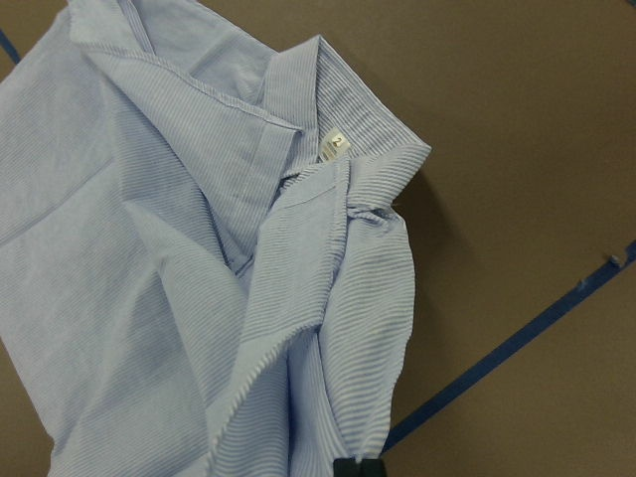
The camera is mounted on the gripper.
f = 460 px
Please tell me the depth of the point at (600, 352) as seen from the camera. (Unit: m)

0.293 m

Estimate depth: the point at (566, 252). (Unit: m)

0.301 m

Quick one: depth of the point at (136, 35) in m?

0.330 m

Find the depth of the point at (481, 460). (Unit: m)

0.307 m

